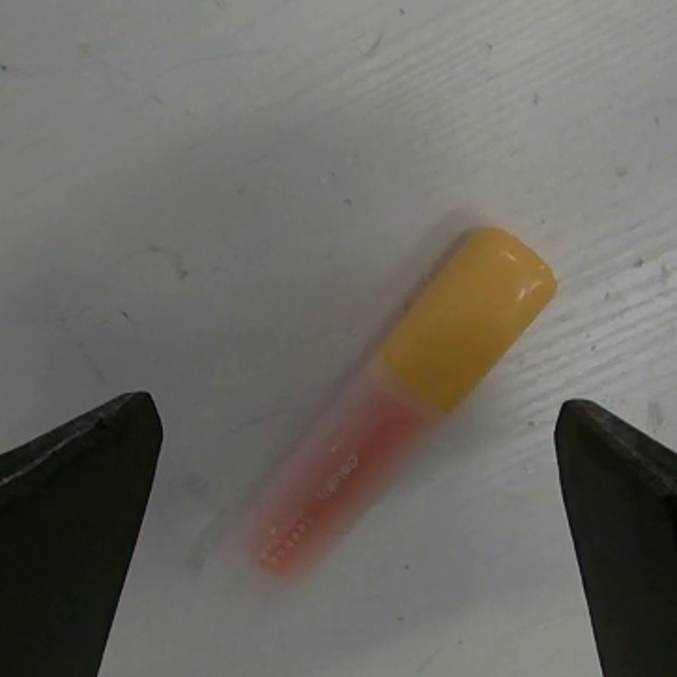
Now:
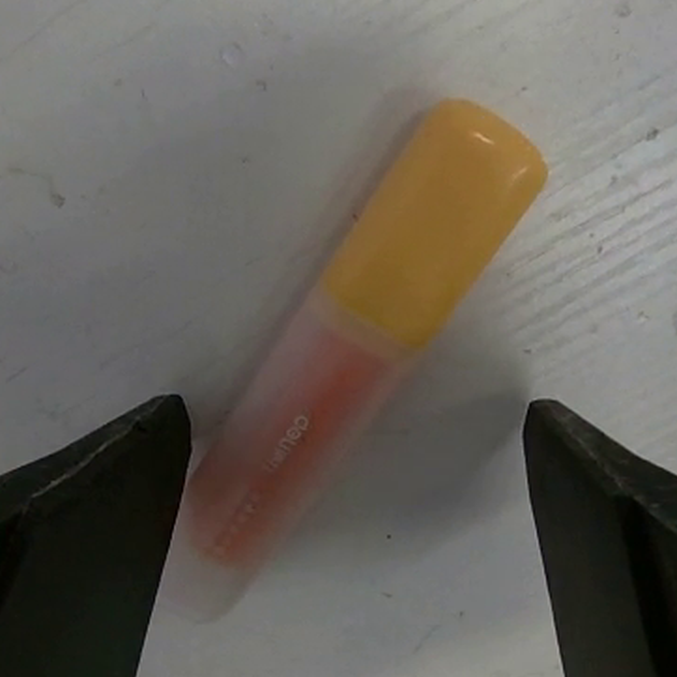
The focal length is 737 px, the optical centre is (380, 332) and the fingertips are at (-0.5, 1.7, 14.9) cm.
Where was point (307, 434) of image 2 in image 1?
[355, 471]
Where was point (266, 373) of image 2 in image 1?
[326, 420]
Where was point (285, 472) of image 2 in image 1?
[334, 500]
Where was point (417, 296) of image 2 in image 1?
[450, 371]
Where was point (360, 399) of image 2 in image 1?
[399, 447]
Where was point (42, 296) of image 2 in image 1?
[157, 345]
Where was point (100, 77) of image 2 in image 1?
[228, 185]
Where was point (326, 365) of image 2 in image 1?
[375, 418]
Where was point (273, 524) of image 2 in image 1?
[320, 543]
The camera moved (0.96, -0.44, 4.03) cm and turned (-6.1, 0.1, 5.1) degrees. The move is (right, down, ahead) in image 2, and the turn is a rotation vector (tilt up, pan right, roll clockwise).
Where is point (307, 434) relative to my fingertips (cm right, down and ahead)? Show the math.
Match in image 1: (355, 471)
Lens distortion: small
Corrected for the turn = (355, 471) rotated by (6.1, -0.1, -5.1) degrees = (363, 393)
Shift in x = 363 − 307 = 56 px
Pixels from centre = 363 − 380 = -17 px
Depth = (focal length × move right − pixels from centre × move ahead) ÷ shift = (737 × 0.96 − (-17) × 4.03) ÷ 56 = (707.52 − (-68.51)) ÷ 56 = 776.03 ÷ 56 = 13.9 cm
Right of the camera = (x − centre x) × depth ÷ focal length = (307 − 380) × 13.9 ÷ 737 = -1.4 cm
Down from the camera = (y − centre y) × depth ÷ focal length = (434 − 332) × 13.9 ÷ 737 = 1.9 cm
From the fingertips = (right, down, depth) − fingertips = (-1.4, 1.9, 13.9) − (-0.5, 1.7, 14.9) = (-0.9, 0.2, -1.0) cm
Would the fingertips close on that exact spot? yes
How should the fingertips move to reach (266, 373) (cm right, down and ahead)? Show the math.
Match in image 1: (326, 420)
Lens distortion: small
Corrected for the turn = (326, 420) rotated by (6.1, -0.1, -5.1) degrees = (330, 346)
Shift in x = 330 − 266 = 64 px
Pixels from centre = 330 − 380 = -50 px
Depth = (focal length × move right − pixels from centre × move ahead) ÷ shift = (737 × 0.96 − (-50) × 4.03) ÷ 64 = (707.52 − (-201.5)) ÷ 64 = 909.02 ÷ 64 = 14.2 cm
Right of the camera = (x − centre x) × depth ÷ focal length = (266 − 380) × 14.2 ÷ 737 = -2.2 cm
Down from the camera = (y − centre y) × depth ÷ focal length = (373 − 332) × 14.2 ÷ 737 = 0.8 cm
From the fingertips = (right, down, depth) − fingertips = (-2.2, 0.8, 14.2) − (-0.5, 1.7, 14.9) = (-1.7, -0.9, -0.7) cm
Would the fingertips close on that exact spot? maybe
